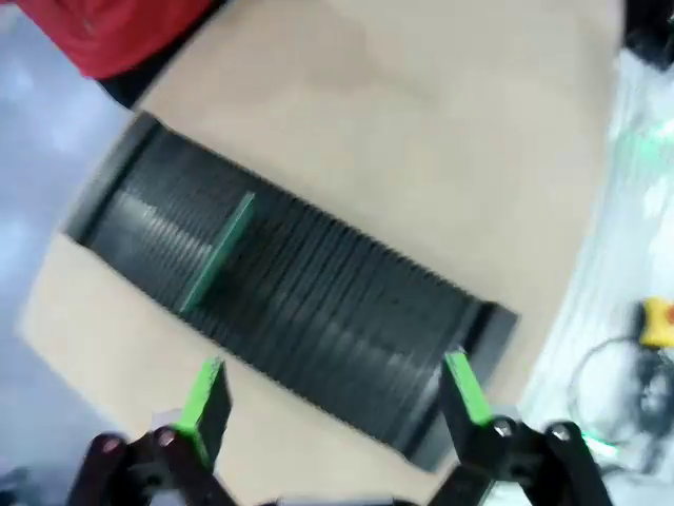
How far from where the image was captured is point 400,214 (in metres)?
0.415

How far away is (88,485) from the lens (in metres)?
0.069

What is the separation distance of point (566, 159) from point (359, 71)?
0.296m

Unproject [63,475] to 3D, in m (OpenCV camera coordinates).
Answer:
(-1.149, 0.915, 1.119)

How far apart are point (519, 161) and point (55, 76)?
2199mm

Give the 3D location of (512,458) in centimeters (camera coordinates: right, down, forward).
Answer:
(4.8, 5.4, 8.6)

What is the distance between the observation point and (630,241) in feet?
1.830

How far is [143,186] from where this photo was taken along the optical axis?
1.319 feet

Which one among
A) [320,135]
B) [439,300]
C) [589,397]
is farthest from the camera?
[589,397]

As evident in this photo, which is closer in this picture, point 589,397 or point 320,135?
point 320,135

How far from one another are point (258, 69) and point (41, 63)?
2.098 m

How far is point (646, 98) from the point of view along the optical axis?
60.3cm

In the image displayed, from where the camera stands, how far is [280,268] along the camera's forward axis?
15.08 inches

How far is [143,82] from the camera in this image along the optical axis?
0.597 metres

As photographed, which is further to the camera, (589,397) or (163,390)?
(589,397)

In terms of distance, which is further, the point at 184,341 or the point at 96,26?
the point at 96,26

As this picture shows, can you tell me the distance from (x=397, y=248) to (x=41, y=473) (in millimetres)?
1811

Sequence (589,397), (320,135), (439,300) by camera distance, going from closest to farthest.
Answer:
(439,300)
(320,135)
(589,397)

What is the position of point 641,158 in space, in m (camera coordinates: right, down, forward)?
(0.631, -0.207, 0.587)

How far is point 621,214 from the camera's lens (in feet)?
1.869

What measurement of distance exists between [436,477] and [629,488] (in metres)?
0.244

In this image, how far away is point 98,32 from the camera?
0.460 meters

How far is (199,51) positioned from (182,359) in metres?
0.416
